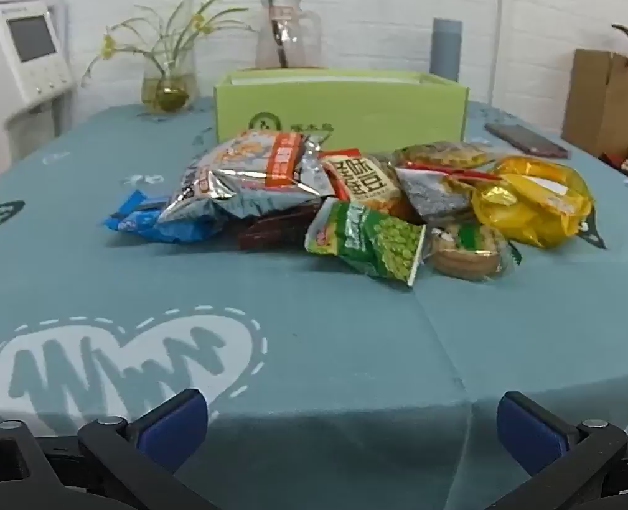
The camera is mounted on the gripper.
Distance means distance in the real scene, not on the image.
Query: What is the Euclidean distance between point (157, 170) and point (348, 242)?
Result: approximately 30.5 cm
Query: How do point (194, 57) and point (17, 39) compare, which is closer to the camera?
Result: point (17, 39)
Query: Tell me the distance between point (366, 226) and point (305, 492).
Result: approximately 17.0 cm
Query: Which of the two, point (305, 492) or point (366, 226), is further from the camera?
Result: point (366, 226)
